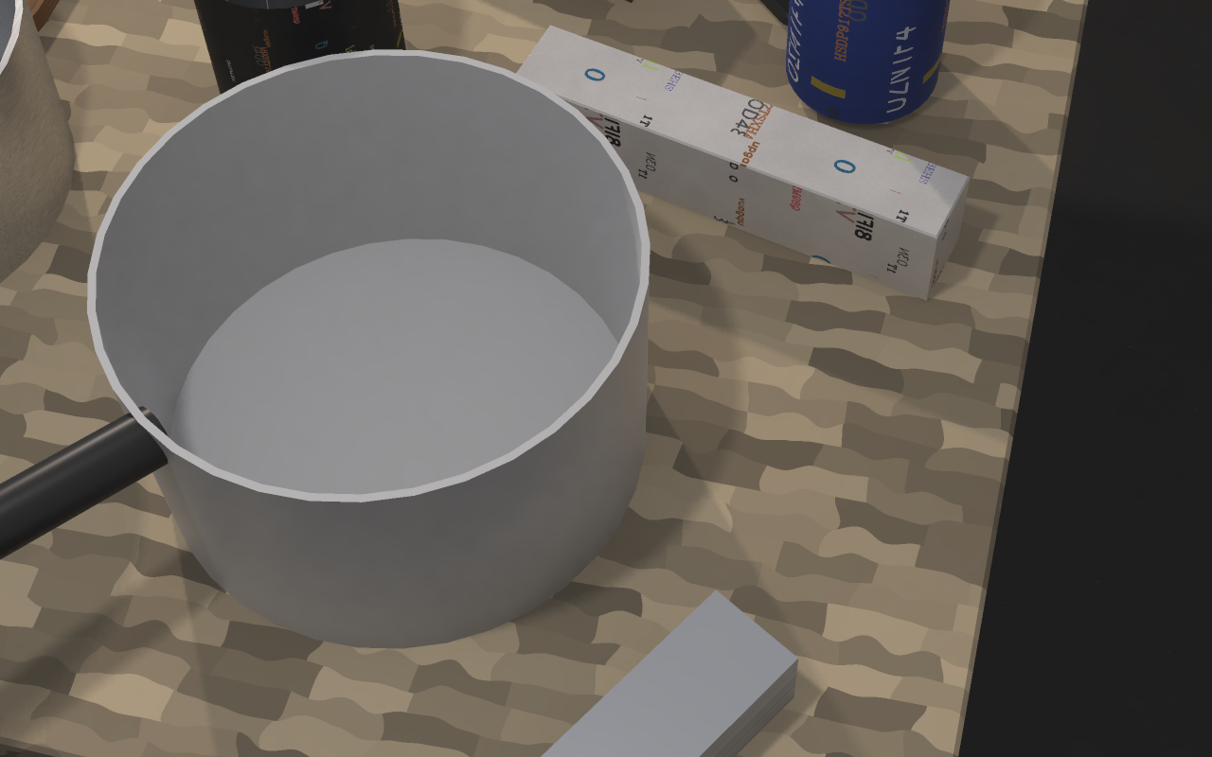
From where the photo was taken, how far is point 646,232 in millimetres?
726

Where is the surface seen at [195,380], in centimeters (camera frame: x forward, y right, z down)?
(83.1, -16.7, 0.1)

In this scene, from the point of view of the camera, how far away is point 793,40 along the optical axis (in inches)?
34.79

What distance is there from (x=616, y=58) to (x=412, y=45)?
0.380ft

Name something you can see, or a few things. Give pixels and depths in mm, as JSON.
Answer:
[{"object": "box", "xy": [761, 165], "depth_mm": 834}]

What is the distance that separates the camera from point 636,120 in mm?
849

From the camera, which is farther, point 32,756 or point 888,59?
point 888,59

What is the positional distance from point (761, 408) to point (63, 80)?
36.0cm

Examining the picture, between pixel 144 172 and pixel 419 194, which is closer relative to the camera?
pixel 144 172

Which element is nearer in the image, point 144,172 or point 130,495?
point 144,172

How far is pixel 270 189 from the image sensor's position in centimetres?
81.8

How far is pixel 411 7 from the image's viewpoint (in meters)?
0.948

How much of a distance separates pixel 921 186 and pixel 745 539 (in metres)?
0.163

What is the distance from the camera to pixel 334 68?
30.72 inches

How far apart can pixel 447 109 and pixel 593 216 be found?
0.071 metres

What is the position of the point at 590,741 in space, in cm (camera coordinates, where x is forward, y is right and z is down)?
(70.7, -0.5, 12.6)

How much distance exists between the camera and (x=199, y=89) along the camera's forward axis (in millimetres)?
924

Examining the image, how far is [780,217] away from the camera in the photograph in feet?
2.786
